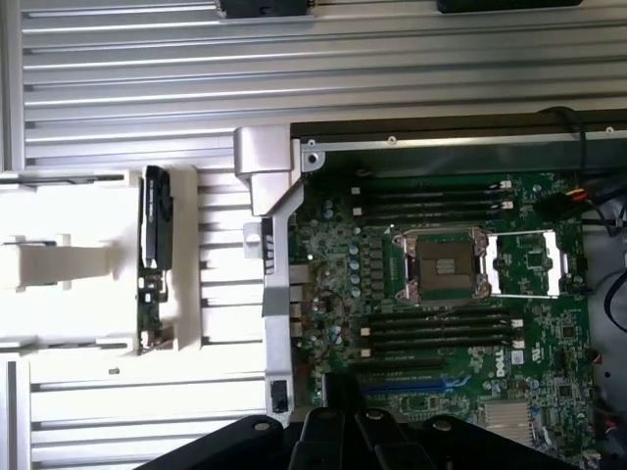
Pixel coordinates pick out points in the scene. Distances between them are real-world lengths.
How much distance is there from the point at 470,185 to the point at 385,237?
0.10 metres

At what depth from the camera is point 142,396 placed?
1.317 feet

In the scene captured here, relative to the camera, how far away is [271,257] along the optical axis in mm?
253

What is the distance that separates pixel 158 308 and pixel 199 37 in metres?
0.29

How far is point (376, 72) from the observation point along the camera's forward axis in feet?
1.36

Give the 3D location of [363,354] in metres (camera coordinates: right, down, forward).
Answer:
(0.049, 0.110, 0.367)

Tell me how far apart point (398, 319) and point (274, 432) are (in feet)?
0.99

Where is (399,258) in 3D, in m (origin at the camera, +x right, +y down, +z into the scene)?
(0.087, 0.019, 0.388)

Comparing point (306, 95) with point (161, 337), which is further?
point (306, 95)

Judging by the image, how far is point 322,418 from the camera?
0.344 ft

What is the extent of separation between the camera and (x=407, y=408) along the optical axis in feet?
1.26

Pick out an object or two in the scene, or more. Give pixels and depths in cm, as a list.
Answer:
- white holder (59, 263): 30.9 cm

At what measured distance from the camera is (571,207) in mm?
252

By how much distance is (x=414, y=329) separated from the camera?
0.38 m

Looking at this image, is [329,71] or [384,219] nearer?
[384,219]

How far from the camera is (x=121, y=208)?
1.309ft

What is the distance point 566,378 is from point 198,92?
48.4 centimetres

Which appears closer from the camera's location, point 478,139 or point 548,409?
point 478,139
